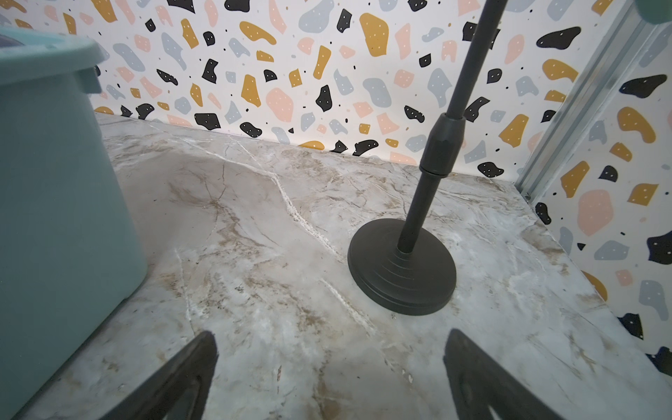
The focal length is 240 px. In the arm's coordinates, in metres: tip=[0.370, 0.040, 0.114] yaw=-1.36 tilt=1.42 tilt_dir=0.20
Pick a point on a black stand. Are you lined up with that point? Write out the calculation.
Black stand: pixel (404, 274)
Spot straight below the gripper: below the image
Gap right in the image ~ 0.077 m
Gap up in the image ~ 0.103 m
Image right, in the arm's axes = (cos(yaw), sin(yaw)) = (cos(-1.36), sin(-1.36)) = (0.209, -0.978)
Image up, in the arm's axes = (-sin(yaw), cos(yaw)) = (0.978, 0.209)
Move = gap right * image right + gap up * image up = 0.077 * (0.209, -0.978) + 0.103 * (0.978, 0.209) = (0.117, -0.054) m
Target = tip + move = (0.370, 0.040) + (0.117, -0.054) = (0.487, -0.014) m
Distance to move = sqrt(0.117**2 + (-0.054)**2) = 0.129 m
Lined up (within 0.02 m)? 0.129 >= 0.02, so no
